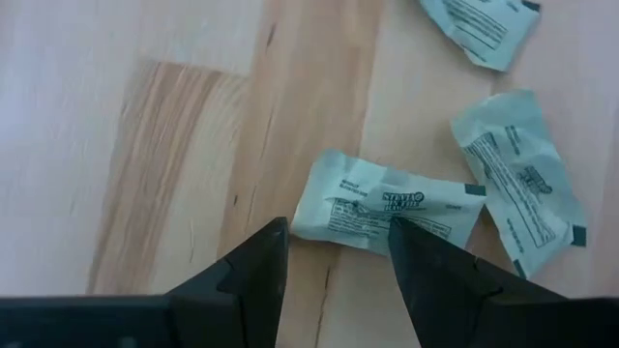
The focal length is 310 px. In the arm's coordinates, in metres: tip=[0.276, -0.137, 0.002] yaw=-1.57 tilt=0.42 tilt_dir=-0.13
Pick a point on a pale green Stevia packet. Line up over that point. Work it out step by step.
Pale green Stevia packet: pixel (501, 134)
Going straight down, the gripper lands at: (341, 231)
Offset right in the picture ≈ 0.053 m
Offset up in the picture ≈ 0.033 m
Picture right, in the arm's axes = (cos(yaw), sin(yaw)) = (cos(-1.57), sin(-1.57)) = (0.001, -1.000)
Picture up, in the arm's axes = (-sin(yaw), cos(yaw)) = (1.000, 0.001)
Move = offset right · picture right + offset up · picture up = 0.053 · (0.001, -1.000) + 0.033 · (1.000, 0.001) = (0.033, -0.053) m
Goal = tip + move = (0.276, -0.137) + (0.033, -0.053) = (0.309, -0.190) m
Distance to move = √(0.033² + (-0.053)²) = 0.062 m
Already lined up (within 0.02 m)? 0.062 ≥ 0.02, so no
